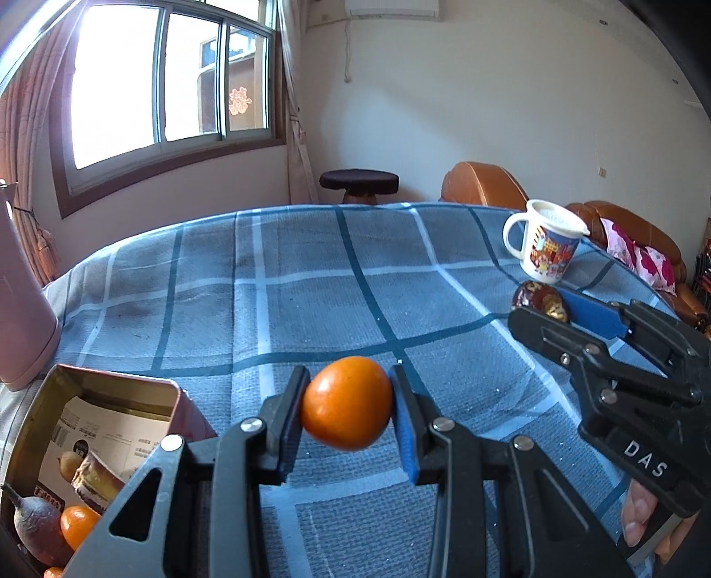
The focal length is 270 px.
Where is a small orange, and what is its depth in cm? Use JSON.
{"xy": [346, 406], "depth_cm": 8.7}
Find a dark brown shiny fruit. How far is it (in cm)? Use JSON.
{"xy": [539, 295], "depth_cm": 11.5}
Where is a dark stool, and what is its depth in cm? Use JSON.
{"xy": [361, 183], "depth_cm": 179.4}
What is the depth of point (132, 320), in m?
0.22
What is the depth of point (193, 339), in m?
0.21
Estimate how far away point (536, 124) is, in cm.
151.0
